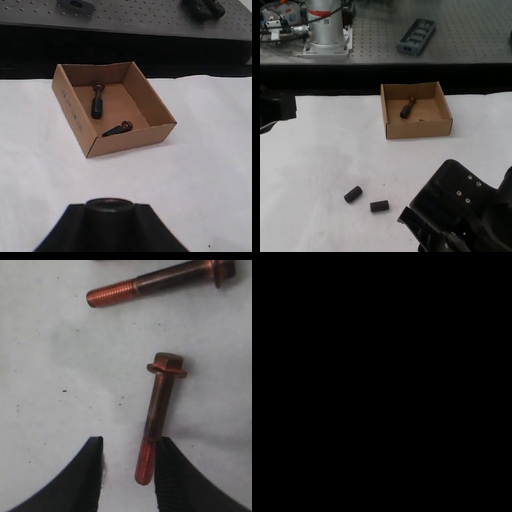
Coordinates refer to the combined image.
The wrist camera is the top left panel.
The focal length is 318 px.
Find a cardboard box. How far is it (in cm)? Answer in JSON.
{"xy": [71, 106], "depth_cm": 47.4}
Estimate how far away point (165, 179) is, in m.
0.48
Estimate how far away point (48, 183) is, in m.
0.41
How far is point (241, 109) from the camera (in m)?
0.68
